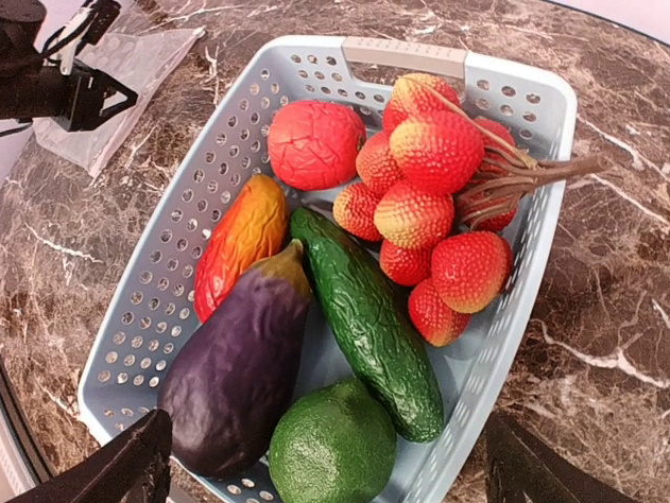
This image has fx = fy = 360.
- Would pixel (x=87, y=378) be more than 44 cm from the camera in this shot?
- no
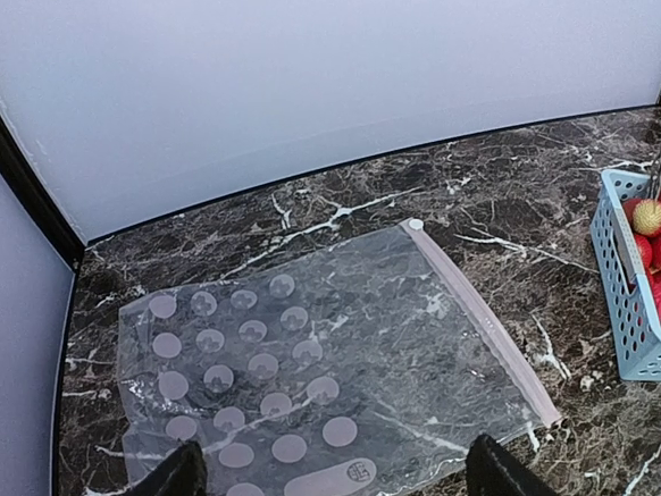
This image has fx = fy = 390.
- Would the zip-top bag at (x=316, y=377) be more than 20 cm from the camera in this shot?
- yes
